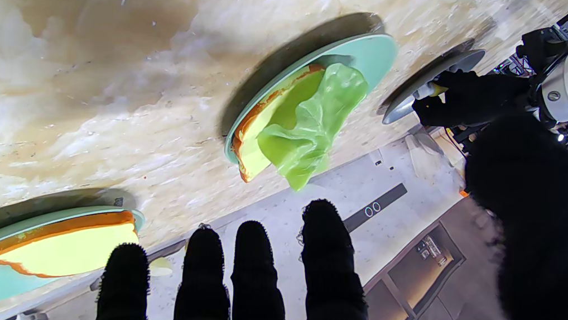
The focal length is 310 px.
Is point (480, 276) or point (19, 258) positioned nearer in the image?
point (19, 258)

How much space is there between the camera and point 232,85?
22.4 centimetres

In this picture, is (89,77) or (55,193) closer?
(89,77)

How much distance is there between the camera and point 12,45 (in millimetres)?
117

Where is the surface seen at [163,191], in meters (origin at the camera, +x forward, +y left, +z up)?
(0.335, 0.135, -0.035)

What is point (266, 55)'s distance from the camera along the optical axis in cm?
21.4

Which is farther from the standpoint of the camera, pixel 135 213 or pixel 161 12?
pixel 135 213

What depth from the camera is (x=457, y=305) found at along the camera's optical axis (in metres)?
0.846

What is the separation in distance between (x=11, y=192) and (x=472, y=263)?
1117mm

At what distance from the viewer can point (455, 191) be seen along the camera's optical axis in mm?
1080

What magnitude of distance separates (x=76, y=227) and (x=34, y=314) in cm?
30.5

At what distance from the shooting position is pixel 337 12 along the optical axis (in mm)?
213

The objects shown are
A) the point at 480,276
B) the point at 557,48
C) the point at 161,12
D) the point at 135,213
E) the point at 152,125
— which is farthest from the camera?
the point at 480,276

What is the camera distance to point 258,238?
11.2 cm

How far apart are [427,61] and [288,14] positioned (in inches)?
12.25

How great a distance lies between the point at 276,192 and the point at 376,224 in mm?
340

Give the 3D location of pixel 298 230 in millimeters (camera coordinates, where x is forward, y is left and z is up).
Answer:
(747, -34, -175)

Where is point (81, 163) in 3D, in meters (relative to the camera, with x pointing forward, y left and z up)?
(0.208, 0.141, -0.003)

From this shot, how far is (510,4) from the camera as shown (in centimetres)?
39.9

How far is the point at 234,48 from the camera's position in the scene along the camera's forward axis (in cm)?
19.0

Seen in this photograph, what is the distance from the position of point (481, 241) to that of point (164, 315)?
99.0cm

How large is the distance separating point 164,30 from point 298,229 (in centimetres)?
65.1

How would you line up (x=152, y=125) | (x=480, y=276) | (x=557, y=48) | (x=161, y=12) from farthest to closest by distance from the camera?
1. (x=480, y=276)
2. (x=557, y=48)
3. (x=152, y=125)
4. (x=161, y=12)
